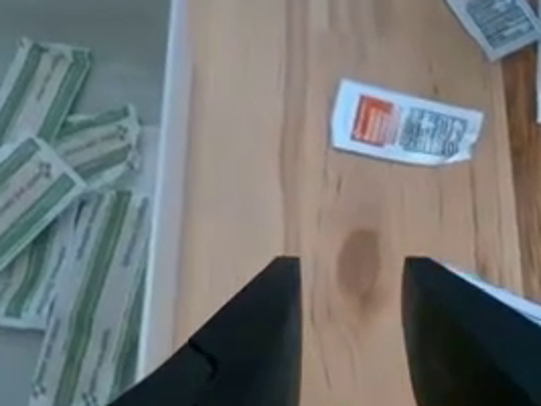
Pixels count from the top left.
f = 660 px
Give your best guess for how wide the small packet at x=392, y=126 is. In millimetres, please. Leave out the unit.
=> 30
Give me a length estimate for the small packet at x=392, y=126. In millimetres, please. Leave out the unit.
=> 62
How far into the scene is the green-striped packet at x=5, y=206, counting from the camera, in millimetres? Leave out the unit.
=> 257
